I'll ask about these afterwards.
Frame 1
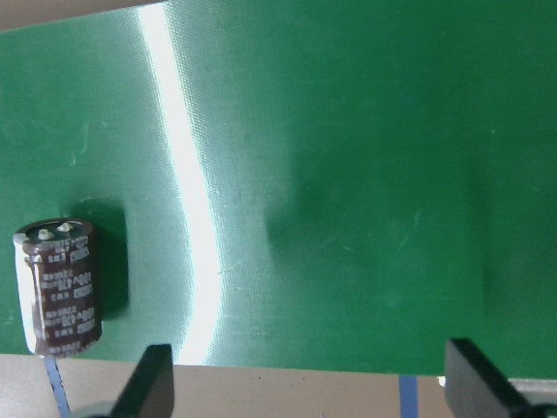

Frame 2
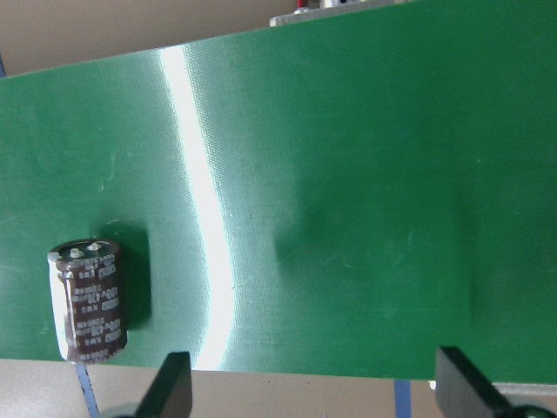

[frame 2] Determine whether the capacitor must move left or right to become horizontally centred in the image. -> right
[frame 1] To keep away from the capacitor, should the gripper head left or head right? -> right
